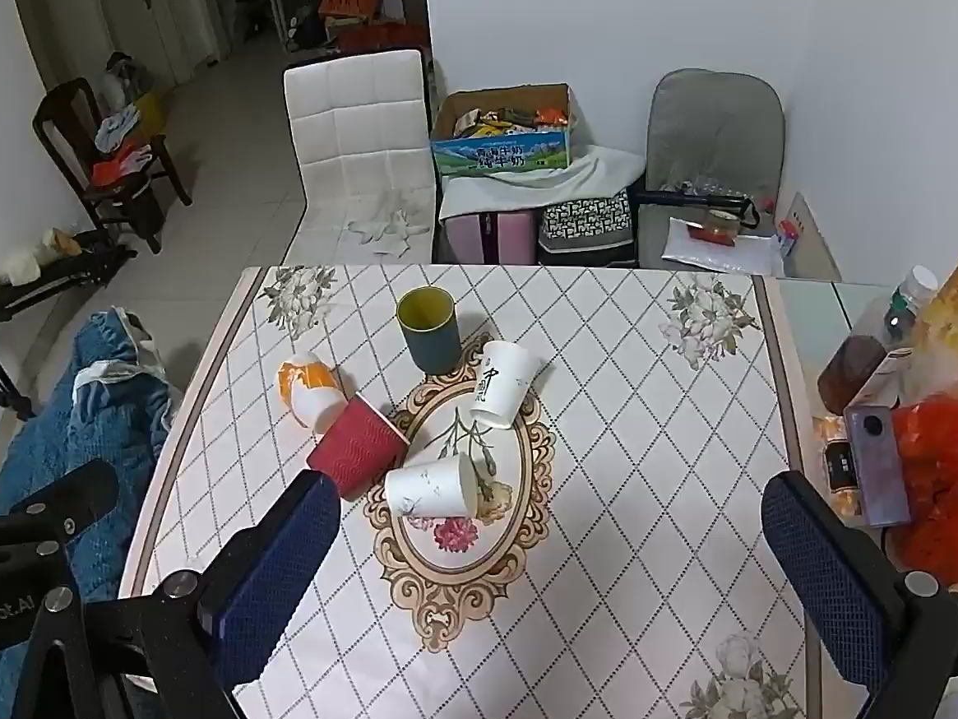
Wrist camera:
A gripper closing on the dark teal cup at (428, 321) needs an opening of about 6.5 centimeters.
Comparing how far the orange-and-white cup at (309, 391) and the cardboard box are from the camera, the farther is the cardboard box.
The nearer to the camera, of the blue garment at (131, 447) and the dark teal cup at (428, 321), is the dark teal cup.
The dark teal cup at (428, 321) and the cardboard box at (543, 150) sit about 69.5 centimeters from each other.
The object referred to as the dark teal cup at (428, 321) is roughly 11.2 centimeters long.
